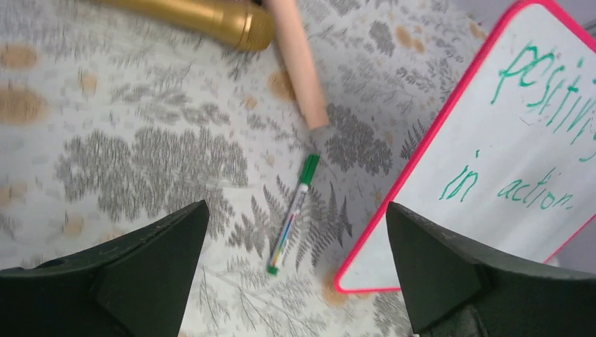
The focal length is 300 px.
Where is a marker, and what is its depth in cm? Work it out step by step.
Position in the image: (311, 161)
Edge pixels: (270, 274), (314, 155)
Size in the image = sqrt((314 - 270)^2 + (274 - 155)^2) = 127 px
True size: about 13.8 cm
Distance = focal length * true size / size in the image = 300 * 13.8 / 127 = 32.6 cm
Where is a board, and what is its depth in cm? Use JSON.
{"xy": [497, 178], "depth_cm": 29.8}
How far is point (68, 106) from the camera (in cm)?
23.6
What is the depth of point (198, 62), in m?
0.303
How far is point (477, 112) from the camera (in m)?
0.236
